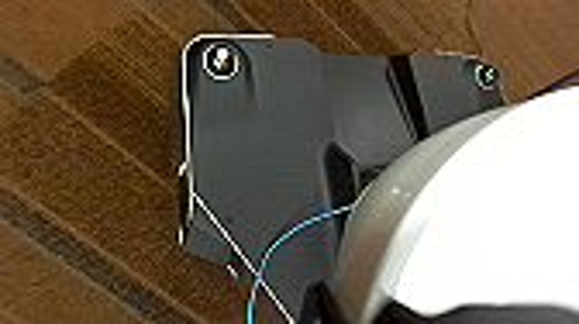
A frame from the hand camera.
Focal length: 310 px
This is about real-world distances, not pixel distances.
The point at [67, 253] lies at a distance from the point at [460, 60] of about 86.4 centimetres.
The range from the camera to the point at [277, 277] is 41.5 centimetres.
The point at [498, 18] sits 112.9 centimetres from the camera.
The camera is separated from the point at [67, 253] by 60.1 centimetres.
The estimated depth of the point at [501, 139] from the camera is 12.0 centimetres.
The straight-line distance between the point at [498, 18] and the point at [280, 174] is 115.9 centimetres.
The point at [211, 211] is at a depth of 37.5 centimetres.
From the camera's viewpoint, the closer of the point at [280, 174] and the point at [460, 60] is the point at [280, 174].
